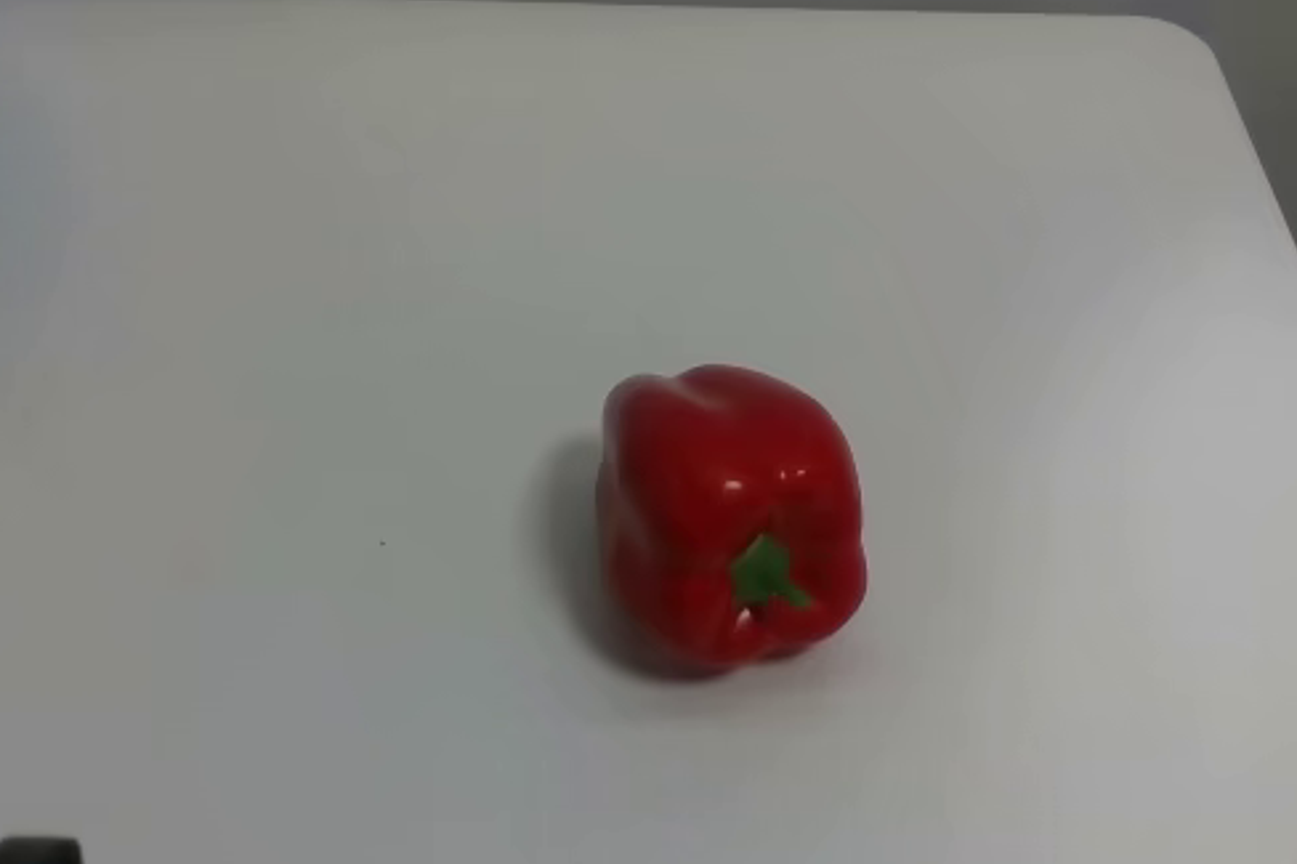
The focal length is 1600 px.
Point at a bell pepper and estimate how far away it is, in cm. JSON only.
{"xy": [729, 519], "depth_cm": 41.2}
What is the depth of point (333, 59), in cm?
61.6
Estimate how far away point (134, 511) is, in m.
0.47
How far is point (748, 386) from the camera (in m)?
0.44
